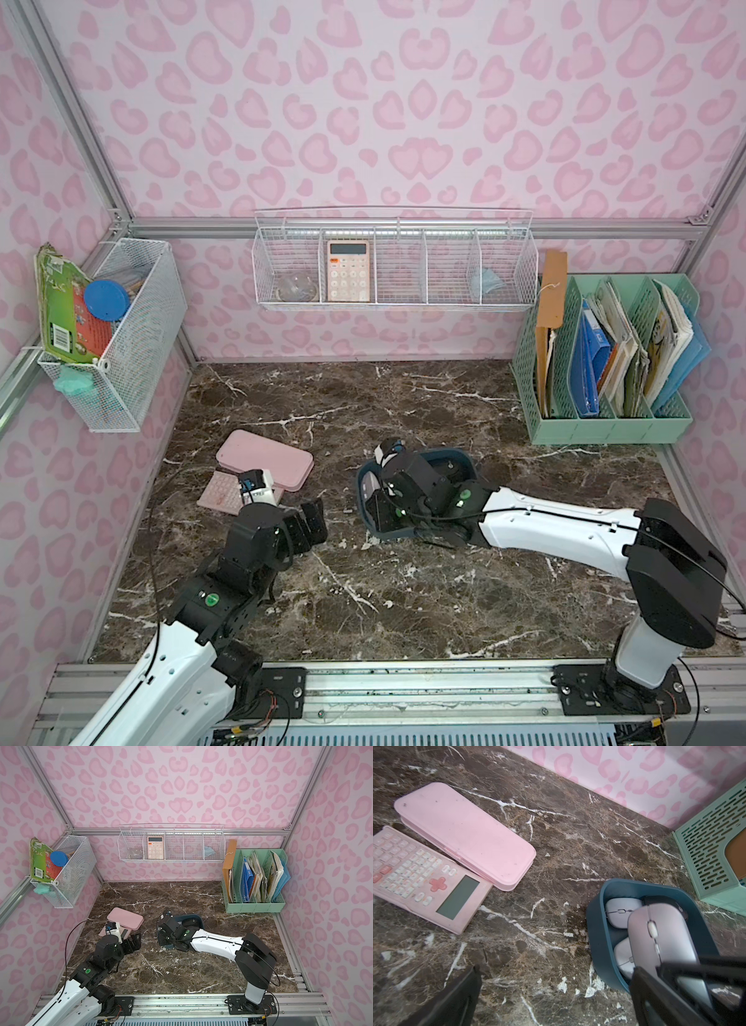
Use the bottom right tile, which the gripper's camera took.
Query: closer to camera: the pink calculator at pixel (408, 877) or the point at (637, 990)?
Result: The point at (637, 990).
Query: The point at (405, 767) — depth? Don't use digits.
Result: Two hundred seventy-seven millimetres.
Query: the depth at the point at (504, 784)? Don't use digits.
Result: Three hundred fifty-nine millimetres.
Query: What's the range from the camera to the point at (640, 795)? Don't use digits.
Result: Five hundred forty-six millimetres.
Query: How far is the pink calculator at pixel (408, 877) from the point at (405, 767)? Don't use digits.
Result: Two hundred twenty-eight millimetres.
